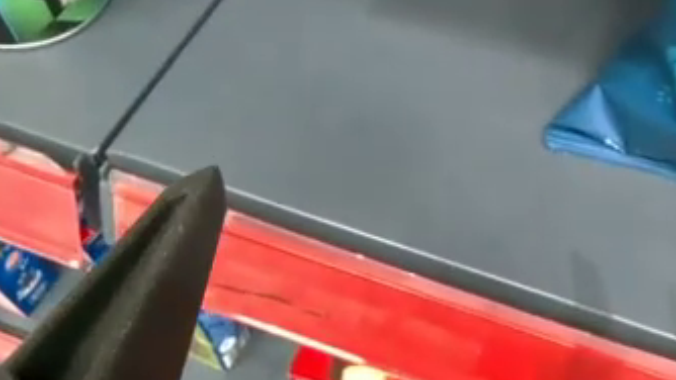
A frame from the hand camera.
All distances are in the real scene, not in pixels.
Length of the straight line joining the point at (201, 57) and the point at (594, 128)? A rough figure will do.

16 cm

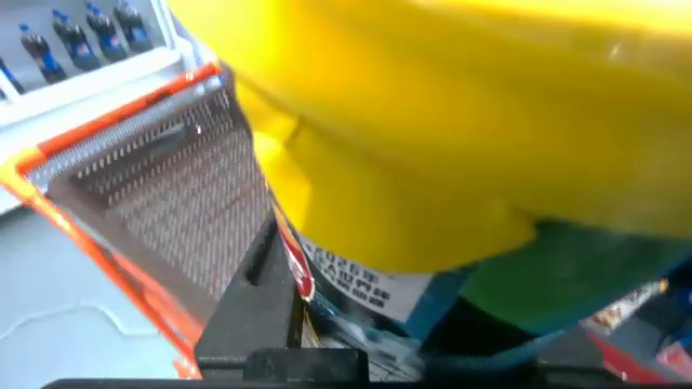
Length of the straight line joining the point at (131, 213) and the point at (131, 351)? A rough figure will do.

88 cm

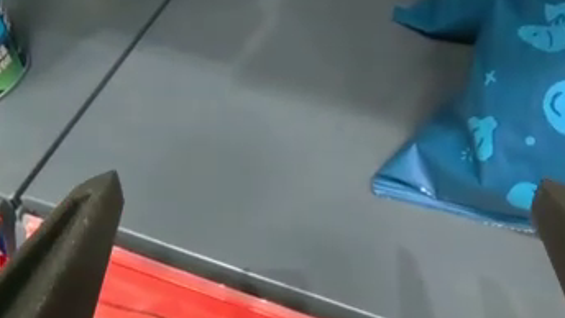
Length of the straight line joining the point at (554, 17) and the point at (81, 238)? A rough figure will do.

17 cm

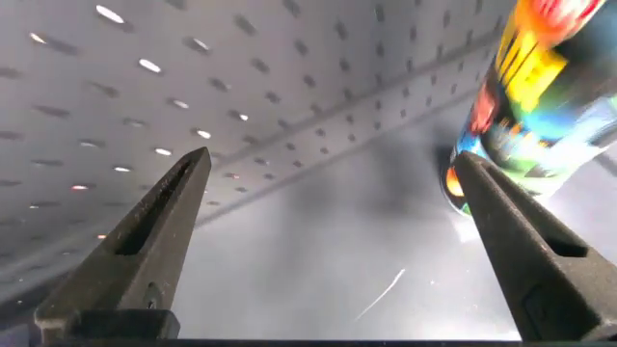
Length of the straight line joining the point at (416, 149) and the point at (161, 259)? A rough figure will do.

22 cm

